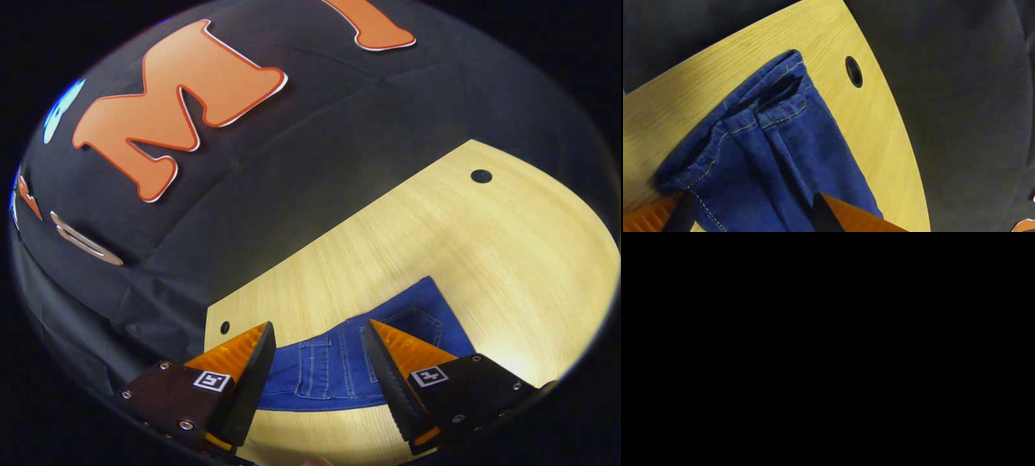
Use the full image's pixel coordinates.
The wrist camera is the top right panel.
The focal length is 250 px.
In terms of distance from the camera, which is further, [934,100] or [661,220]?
[934,100]

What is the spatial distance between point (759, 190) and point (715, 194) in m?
0.042

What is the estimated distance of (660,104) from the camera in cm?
13.9

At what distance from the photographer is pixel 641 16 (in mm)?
427

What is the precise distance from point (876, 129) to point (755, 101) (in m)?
0.313

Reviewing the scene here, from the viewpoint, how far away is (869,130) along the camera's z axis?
1.442 ft

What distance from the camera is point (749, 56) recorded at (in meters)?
0.223

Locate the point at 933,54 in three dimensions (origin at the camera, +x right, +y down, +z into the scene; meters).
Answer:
(0.230, -0.135, 0.481)

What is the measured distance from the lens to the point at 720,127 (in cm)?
17.1

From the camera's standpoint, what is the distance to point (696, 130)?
158 millimetres

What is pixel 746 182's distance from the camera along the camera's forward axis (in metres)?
0.182

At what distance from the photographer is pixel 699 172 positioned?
0.483 ft

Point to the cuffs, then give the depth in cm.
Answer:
(773, 83), 23.6 cm

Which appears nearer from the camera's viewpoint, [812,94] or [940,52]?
[812,94]

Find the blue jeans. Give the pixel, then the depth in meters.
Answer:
(769,156), 0.200 meters

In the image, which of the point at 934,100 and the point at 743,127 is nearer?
the point at 743,127

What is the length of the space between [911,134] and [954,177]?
0.236 m

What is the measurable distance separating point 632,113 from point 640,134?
0.016 metres

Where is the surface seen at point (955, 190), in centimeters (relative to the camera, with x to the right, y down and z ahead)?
(43.5, 27.6, 71.1)
